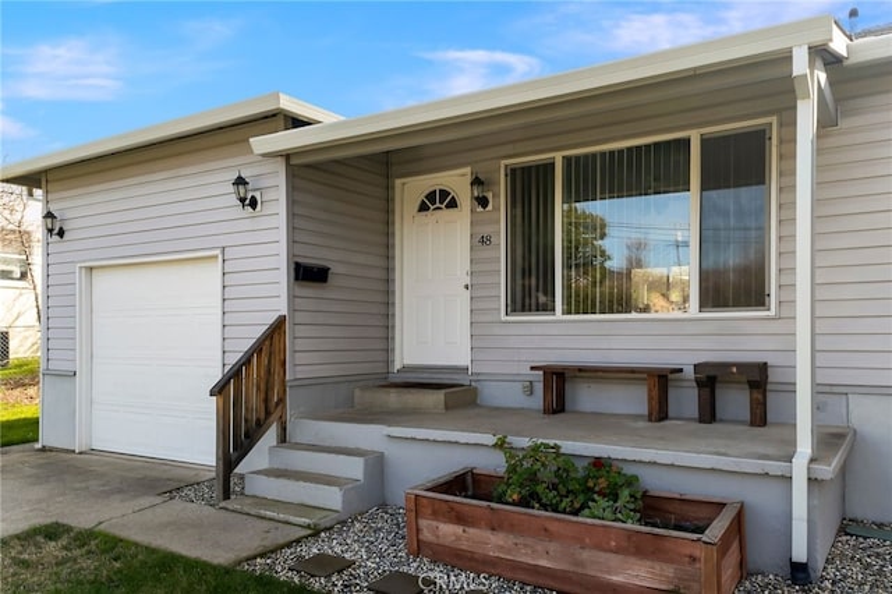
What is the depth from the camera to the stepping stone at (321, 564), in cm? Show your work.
Opposite edges: (291, 565), (353, 564)
Actual size across the line of sight ≈ 31.7 cm
Size in pixels = √((353 - 291)² + (565 - 564)²) = 62 px
Focal length ≈ 620 px
Distance from the camera = focal length · actual size / size in pixels = 620 · 31.7 / 62 = 317.0 cm
